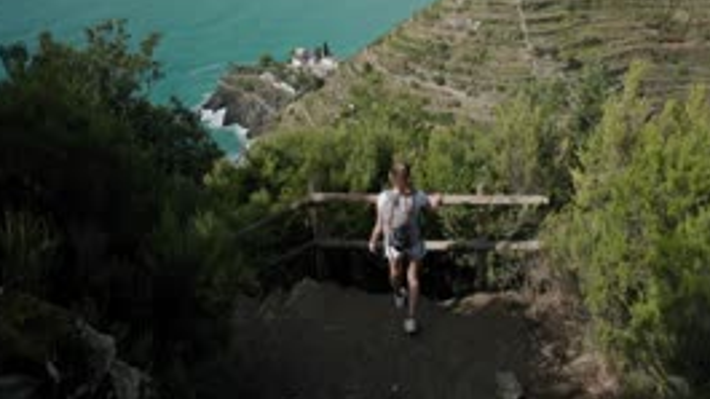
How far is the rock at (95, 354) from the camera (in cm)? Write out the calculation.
Edge pixels: (85, 322), (96, 380)
True size ≈ 24.2 cm
Apparent size = √((96 − 85)² + (380 − 322)²) = 59 px
Focal length ≈ 630 px
Distance from the camera = focal length × true size / apparent size = 630 × 24.2 / 59 = 258.4 cm
